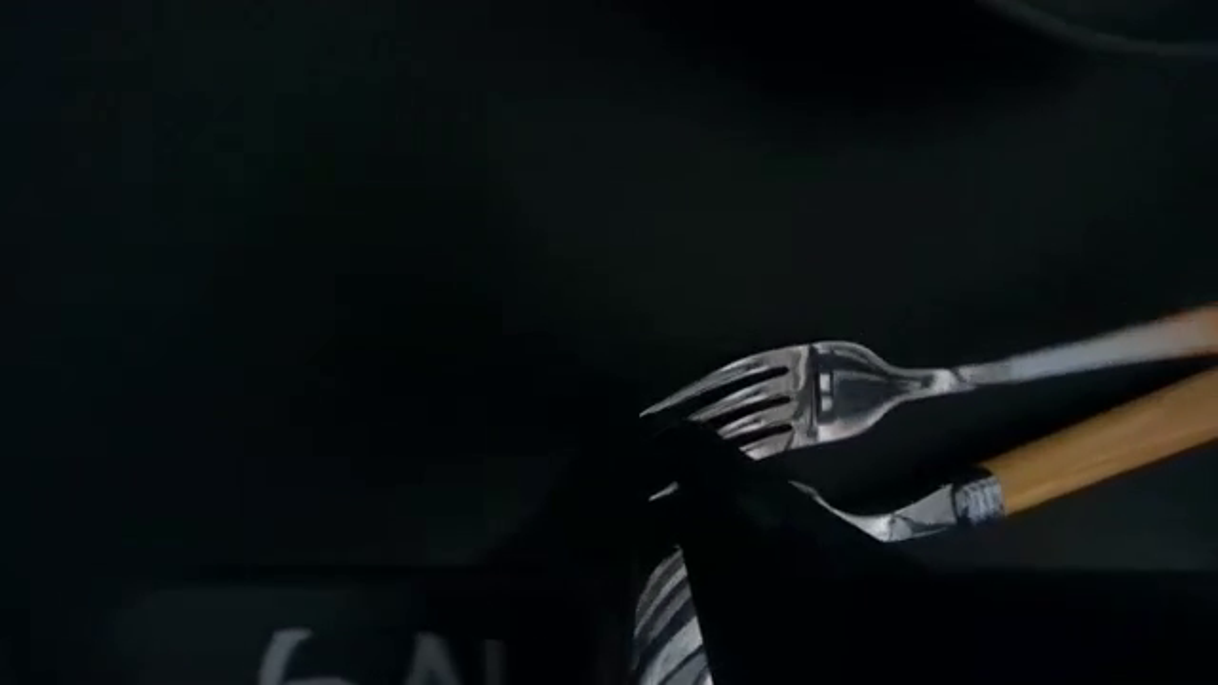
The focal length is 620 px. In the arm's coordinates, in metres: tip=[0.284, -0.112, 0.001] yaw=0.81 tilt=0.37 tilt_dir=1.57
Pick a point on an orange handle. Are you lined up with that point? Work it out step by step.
Orange handle: at (1131, 446)
Spot straight below the gripper: (652, 443)
Offset right in the picture ≈ 0.126 m
Offset up in the picture ≈ -0.010 m
Picture right, in the arm's axes = (cos(yaw), sin(yaw)) = (cos(0.81), sin(0.81)) = (0.689, 0.724)
Picture up, in the arm's axes = (-sin(yaw), cos(yaw)) = (-0.724, 0.689)
Move = offset right × picture right + offset up × picture up = 0.126 × (0.689, 0.724) + (-0.010) × (-0.724, 0.689) = (0.094, 0.084) m
Target = tip + move = (0.284, -0.112) + (0.094, 0.084) = (0.378, -0.028) m
Distance to move = √(0.094² + 0.084²) = 0.126 m
Lined up (within 0.02 m)? 0.126 ≥ 0.02, so no
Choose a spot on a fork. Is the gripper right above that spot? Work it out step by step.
Fork: at (813, 391)
Spot straight below the gripper: (652, 443)
Offset right in the picture ≈ 0.037 m
Offset up in the picture ≈ 0.008 m
Picture right, in the arm's axes = (cos(yaw), sin(yaw)) = (cos(0.81), sin(0.81)) = (0.689, 0.724)
Picture up, in the arm's axes = (-sin(yaw), cos(yaw)) = (-0.724, 0.689)
Move = offset right × picture right + offset up × picture up = 0.037 × (0.689, 0.724) + 0.008 × (-0.724, 0.689) = (0.020, 0.032) m
Target = tip + move = (0.284, -0.112) + (0.020, 0.032) = (0.304, -0.080) m
Distance to move = √(0.020² + 0.032²) = 0.038 m
Lined up (within 0.02 m)? 0.038 ≥ 0.02, so no
